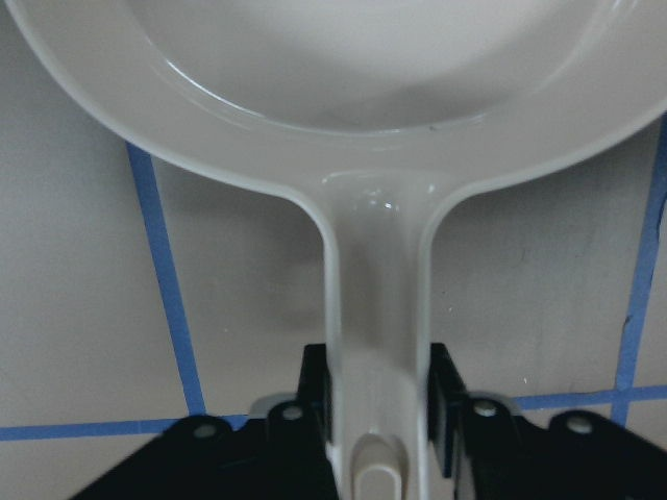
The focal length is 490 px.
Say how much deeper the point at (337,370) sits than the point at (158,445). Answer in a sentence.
The distance from the camera to the point at (337,370) exceeds that to the point at (158,445) by 56 mm.
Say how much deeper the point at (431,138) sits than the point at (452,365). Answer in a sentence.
The distance from the camera to the point at (431,138) exceeds that to the point at (452,365) by 50 mm.
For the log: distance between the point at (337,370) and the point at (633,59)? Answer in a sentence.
The distance of the point at (337,370) from the point at (633,59) is about 137 mm.
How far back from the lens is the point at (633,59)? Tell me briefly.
The point at (633,59) sits 155 mm from the camera.
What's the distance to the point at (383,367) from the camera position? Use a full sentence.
The camera's distance to the point at (383,367) comes out to 160 mm.
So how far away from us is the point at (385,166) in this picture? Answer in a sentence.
Measured from the camera, the point at (385,166) is 166 mm away.
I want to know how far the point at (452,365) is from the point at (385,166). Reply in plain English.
Straight-line distance, the point at (452,365) to the point at (385,166): 69 mm.
